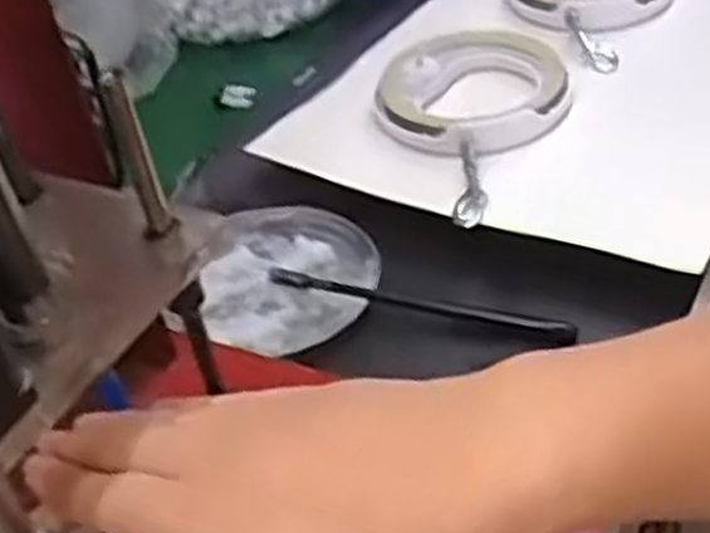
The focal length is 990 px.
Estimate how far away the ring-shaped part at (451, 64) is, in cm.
67.4
